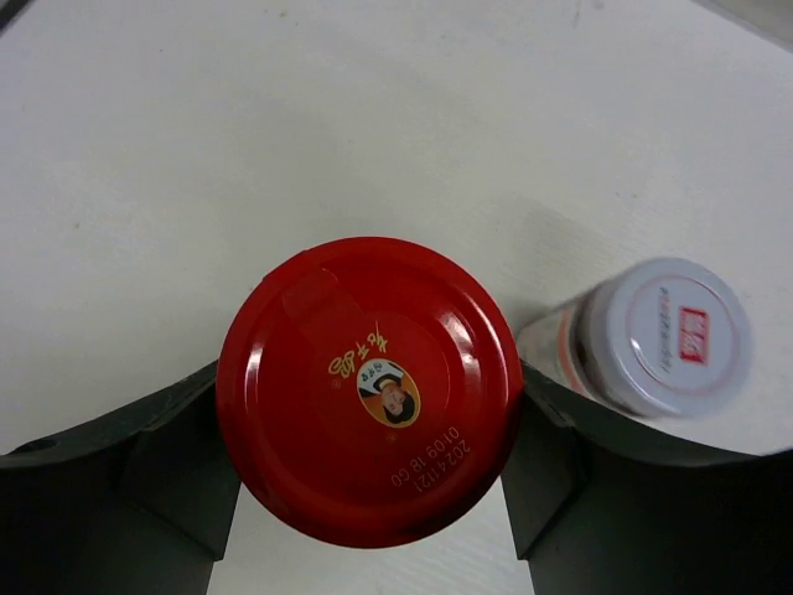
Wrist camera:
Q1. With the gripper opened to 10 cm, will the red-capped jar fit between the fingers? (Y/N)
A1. Y

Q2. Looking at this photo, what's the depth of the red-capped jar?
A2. 10.1 cm

